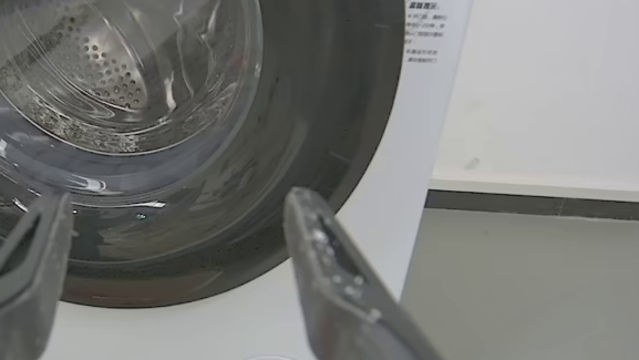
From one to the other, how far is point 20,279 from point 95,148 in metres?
0.445

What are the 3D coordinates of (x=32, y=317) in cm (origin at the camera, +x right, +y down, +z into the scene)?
(-4.5, 2.2, 7.8)

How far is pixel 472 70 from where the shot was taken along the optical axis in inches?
42.19

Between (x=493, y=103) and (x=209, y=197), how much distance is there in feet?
2.528

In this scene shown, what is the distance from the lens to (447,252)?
1.111m

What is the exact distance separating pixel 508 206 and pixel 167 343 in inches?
33.47

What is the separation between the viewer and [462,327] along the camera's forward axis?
3.058ft

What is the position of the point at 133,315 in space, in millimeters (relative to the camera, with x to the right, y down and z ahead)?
(-199, 148, 566)

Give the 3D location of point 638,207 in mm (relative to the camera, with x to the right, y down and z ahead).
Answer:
(609, 54, 1252)

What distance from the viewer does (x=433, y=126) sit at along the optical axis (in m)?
0.489

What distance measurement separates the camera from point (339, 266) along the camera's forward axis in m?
0.091

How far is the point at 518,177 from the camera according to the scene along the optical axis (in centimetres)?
119.6

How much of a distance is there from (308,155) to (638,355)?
735mm

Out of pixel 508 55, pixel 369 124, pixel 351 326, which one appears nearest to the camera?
pixel 351 326

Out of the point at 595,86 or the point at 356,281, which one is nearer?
the point at 356,281

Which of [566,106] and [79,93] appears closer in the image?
[79,93]

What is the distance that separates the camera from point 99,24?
44.5 cm

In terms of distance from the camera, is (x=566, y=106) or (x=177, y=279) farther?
(x=566, y=106)

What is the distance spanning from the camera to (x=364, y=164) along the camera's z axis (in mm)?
437

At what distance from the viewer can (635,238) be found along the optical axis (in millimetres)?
1233

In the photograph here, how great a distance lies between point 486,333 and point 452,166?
1.173 ft

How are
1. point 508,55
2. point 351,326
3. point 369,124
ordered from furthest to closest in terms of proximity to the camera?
point 508,55
point 369,124
point 351,326

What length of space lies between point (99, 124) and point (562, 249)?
95.2 centimetres
